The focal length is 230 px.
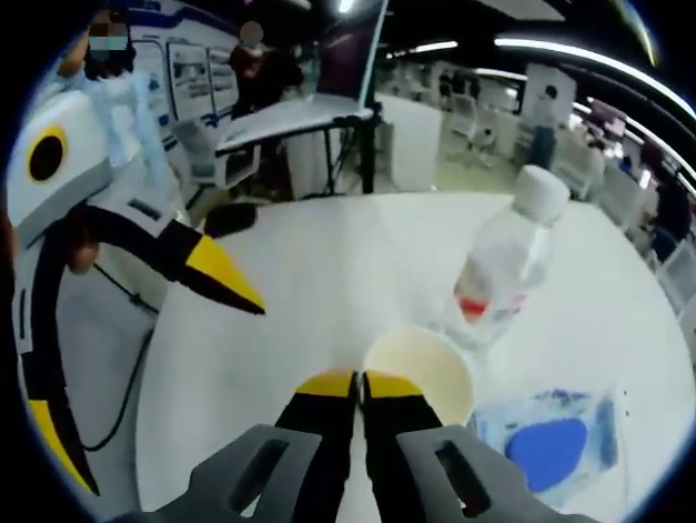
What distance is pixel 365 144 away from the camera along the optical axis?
0.551 metres

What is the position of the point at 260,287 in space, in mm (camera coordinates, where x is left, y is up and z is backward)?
(106, -30, -271)

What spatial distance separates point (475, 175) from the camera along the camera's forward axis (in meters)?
2.354

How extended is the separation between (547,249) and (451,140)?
11.446 feet

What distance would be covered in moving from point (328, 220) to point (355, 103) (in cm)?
21.2

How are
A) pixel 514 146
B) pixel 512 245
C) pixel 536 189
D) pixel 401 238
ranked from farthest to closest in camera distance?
pixel 514 146, pixel 401 238, pixel 512 245, pixel 536 189

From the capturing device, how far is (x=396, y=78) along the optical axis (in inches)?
141.78

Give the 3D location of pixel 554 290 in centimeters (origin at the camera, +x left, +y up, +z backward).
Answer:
(-29.9, -4.0, -24.2)

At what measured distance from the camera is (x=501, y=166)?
2.658 metres

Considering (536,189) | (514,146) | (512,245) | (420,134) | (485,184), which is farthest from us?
(514,146)

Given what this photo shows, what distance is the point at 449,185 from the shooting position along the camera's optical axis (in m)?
2.143

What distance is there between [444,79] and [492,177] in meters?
2.813

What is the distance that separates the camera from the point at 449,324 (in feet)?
0.610

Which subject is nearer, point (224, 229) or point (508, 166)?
point (224, 229)

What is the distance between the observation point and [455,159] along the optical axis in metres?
2.656

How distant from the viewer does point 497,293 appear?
0.125 meters

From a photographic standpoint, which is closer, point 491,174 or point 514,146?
point 491,174

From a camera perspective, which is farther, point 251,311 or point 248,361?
point 248,361

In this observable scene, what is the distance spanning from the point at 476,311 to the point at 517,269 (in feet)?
0.148

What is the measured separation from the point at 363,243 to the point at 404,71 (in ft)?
16.626

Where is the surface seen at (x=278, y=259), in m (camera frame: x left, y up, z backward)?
(0.093, 0.003, -0.304)

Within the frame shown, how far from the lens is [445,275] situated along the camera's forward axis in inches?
10.75

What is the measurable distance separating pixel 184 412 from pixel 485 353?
12.18 inches
